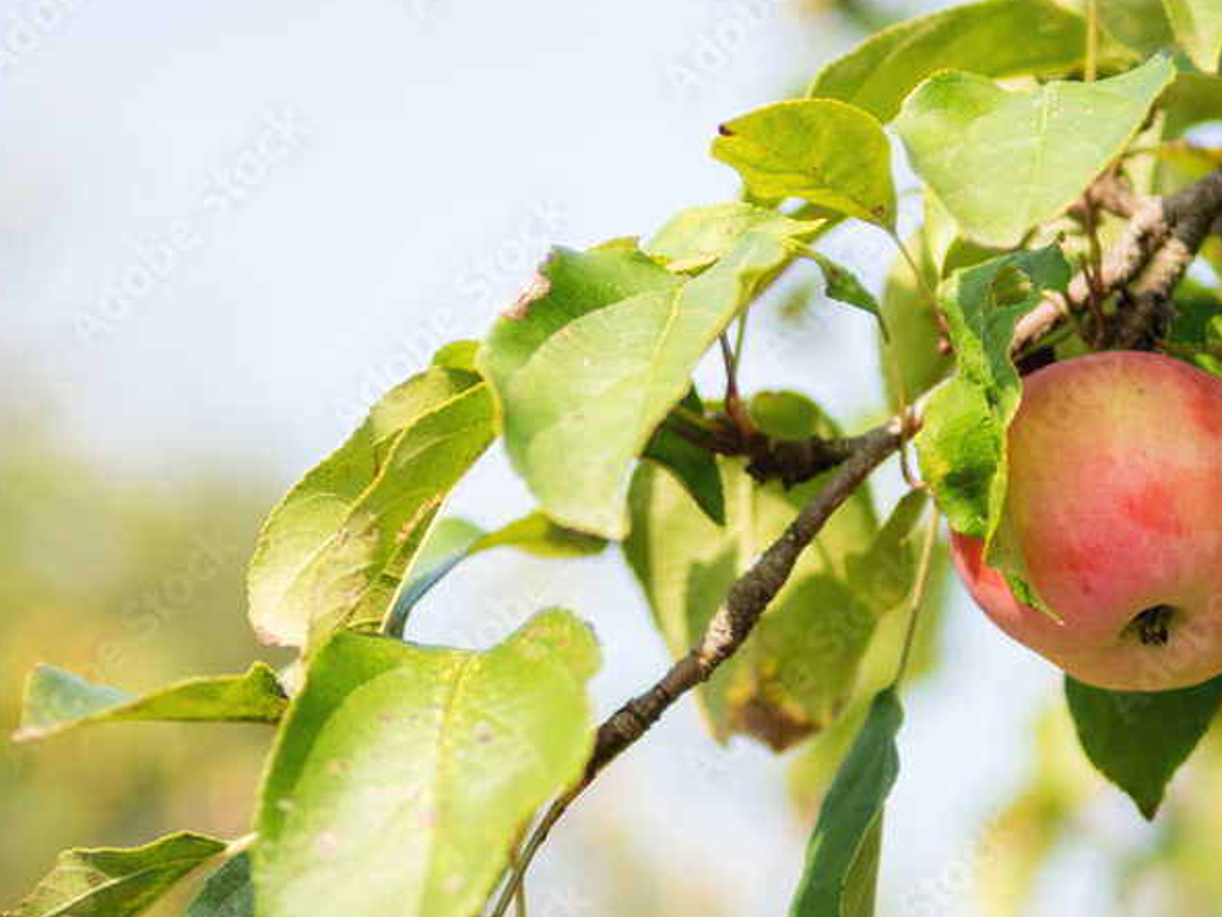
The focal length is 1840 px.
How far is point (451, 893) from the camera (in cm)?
24.4
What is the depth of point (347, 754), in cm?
26.9
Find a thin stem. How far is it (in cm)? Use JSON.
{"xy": [917, 591], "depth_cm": 36.9}
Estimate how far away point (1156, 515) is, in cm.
32.5
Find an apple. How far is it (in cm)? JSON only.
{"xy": [1144, 521], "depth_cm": 32.5}
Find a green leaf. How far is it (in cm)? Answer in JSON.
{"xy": [403, 806], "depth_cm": 26.1}
